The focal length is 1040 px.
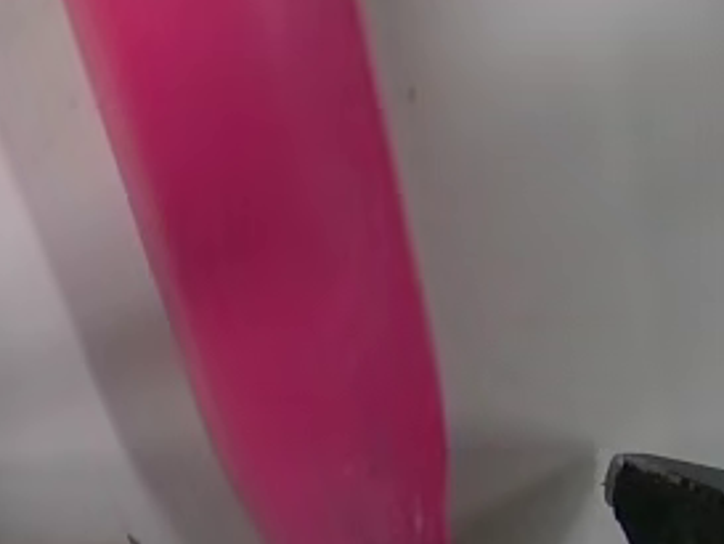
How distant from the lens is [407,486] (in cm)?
8.6

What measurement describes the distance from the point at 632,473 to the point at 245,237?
4.2 centimetres

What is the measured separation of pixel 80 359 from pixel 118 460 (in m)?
0.011

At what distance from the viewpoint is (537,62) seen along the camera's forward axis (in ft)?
0.320

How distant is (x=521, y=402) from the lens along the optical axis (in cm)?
10.5

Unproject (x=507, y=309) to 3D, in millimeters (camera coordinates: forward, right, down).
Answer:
(103, 13, 4)

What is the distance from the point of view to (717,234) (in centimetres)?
10.6

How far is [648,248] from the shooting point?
10.5 centimetres

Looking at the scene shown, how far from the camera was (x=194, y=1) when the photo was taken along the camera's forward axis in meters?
0.072

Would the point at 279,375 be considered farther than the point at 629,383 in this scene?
No

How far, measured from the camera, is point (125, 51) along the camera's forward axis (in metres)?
0.073

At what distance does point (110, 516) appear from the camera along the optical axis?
0.317ft

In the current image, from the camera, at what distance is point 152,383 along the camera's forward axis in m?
0.095

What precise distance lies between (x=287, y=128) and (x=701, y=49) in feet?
0.146

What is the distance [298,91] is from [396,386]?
0.024 meters

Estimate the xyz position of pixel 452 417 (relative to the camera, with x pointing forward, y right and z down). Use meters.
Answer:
(0.105, 0.009, 0.014)

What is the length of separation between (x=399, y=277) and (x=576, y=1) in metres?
0.032

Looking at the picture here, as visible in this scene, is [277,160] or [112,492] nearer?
[277,160]

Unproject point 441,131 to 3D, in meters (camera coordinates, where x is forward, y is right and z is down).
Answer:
(0.097, 0.007, -0.012)

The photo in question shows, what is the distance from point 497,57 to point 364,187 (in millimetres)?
24
